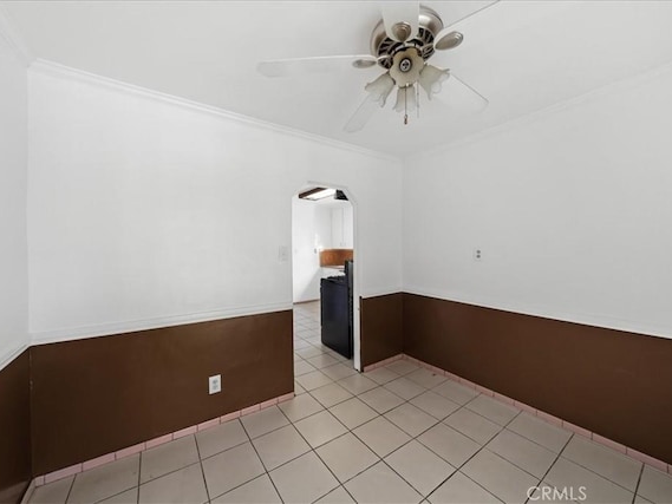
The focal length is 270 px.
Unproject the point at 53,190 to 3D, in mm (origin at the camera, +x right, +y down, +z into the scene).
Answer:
(-1582, -345, 1480)

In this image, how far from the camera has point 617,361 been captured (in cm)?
181

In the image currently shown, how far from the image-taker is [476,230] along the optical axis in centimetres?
252

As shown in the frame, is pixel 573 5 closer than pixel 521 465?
Yes

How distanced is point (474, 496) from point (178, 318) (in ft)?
6.76

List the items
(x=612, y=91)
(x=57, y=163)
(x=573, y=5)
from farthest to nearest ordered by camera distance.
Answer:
(x=612, y=91) > (x=57, y=163) > (x=573, y=5)

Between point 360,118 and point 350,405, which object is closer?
point 360,118

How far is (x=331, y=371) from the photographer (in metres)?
2.93

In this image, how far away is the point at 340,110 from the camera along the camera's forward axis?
1999 millimetres

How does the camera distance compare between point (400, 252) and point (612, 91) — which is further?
point (400, 252)

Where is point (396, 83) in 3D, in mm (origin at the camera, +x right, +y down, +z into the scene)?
(287, -811, 1307)

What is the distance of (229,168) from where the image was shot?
205 cm

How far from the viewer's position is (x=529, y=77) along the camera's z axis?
1660 mm

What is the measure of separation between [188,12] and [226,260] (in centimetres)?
143

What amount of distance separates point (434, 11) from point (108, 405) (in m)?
2.72

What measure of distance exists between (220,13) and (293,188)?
1310 mm

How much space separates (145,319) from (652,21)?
3.12 metres

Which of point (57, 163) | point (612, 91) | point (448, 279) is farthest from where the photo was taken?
point (448, 279)

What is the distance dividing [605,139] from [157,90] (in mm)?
2937

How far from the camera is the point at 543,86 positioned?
177 centimetres

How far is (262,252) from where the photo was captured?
222cm

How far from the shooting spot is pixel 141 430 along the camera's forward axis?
1.75 m

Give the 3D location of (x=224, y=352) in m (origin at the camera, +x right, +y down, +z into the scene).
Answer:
(-0.85, 0.76, 2.05)
